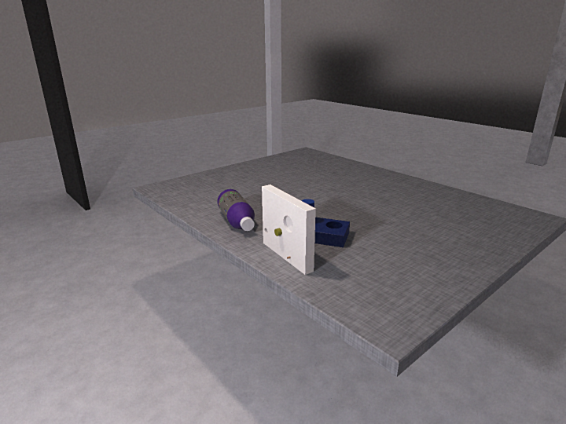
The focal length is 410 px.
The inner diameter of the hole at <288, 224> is 4 cm.
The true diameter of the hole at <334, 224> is 4 cm.
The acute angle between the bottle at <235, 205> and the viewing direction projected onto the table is 22 deg.
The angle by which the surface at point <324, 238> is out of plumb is 0 deg.
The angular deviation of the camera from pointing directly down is 66 deg.
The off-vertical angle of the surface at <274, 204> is 0 deg.
